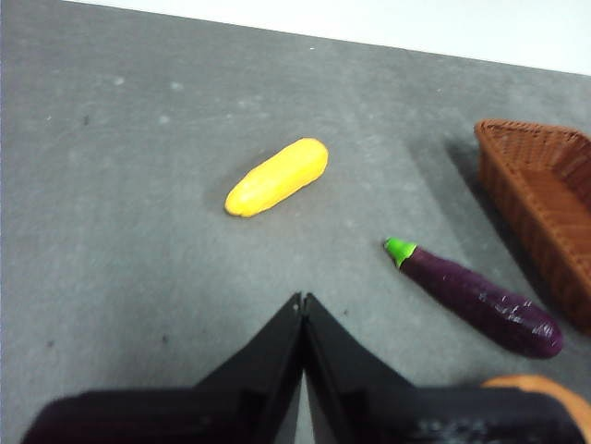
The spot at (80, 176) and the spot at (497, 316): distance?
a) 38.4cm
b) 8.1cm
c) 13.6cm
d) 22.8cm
a

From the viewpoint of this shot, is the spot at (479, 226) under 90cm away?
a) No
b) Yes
b

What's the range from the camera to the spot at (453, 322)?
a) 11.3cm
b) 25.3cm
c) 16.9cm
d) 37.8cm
d

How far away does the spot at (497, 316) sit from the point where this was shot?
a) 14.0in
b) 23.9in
a

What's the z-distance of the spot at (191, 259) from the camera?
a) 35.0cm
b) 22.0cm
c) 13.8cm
a

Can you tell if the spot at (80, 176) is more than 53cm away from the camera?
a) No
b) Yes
a

